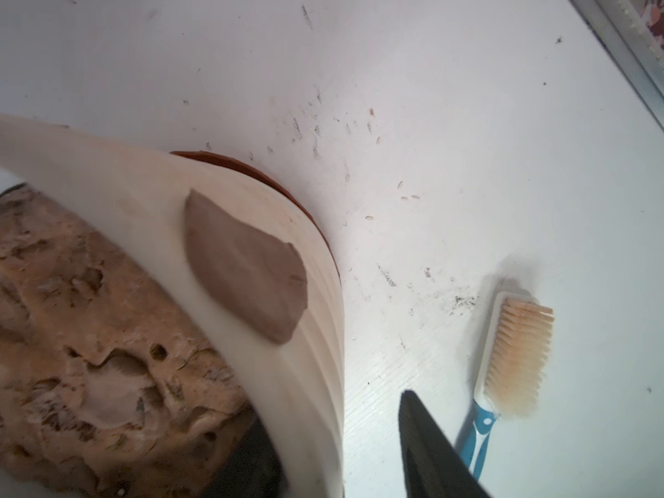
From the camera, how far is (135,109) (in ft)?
0.737

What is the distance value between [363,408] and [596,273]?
22.2 cm

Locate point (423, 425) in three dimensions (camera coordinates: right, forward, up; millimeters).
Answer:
(25, 76, -45)

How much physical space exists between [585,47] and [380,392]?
0.297 m

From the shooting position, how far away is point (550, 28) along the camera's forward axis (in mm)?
192

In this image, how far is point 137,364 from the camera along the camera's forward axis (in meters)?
0.131

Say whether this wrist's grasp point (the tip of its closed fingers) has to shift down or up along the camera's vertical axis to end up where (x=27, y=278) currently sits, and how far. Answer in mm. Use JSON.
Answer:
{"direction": "up", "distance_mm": 38}

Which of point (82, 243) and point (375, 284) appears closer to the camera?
point (82, 243)

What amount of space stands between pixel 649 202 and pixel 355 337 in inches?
9.89

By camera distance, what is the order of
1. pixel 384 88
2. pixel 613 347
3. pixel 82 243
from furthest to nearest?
1. pixel 613 347
2. pixel 384 88
3. pixel 82 243

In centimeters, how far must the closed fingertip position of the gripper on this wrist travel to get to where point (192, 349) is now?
7.6

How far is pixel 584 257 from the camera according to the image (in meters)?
0.217

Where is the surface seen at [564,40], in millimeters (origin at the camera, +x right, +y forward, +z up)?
(167, 193, 140)

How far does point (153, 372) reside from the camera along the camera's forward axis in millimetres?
132

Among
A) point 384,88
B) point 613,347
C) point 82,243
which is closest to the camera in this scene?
point 82,243

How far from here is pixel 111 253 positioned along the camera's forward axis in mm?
127

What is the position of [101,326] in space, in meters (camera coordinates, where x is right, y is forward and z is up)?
(-0.102, 0.128, -0.032)

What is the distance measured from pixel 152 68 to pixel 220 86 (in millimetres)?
54

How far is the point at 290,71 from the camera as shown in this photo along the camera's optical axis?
0.211 meters

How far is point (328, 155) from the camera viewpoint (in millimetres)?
219

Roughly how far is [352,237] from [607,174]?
0.658 ft

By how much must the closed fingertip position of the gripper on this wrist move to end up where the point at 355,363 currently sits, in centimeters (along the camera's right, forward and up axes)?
(1.7, 15.3, -4.5)

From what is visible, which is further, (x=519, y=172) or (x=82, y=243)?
(x=519, y=172)

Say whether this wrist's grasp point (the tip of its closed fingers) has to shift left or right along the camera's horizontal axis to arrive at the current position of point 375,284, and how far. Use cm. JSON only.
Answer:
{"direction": "right", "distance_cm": 3.3}

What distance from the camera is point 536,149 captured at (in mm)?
206

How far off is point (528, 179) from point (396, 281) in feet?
0.412
